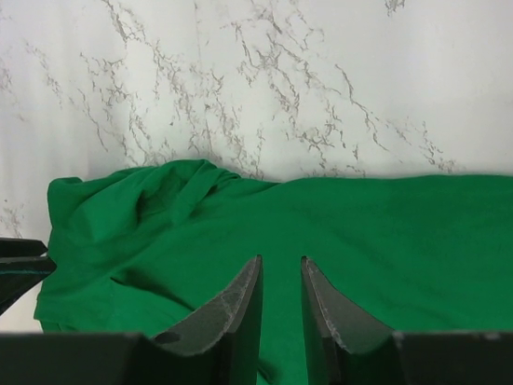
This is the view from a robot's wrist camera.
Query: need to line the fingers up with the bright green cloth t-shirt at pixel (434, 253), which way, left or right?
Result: right
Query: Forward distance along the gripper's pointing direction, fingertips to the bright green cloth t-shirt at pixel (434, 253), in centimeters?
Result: 5.3
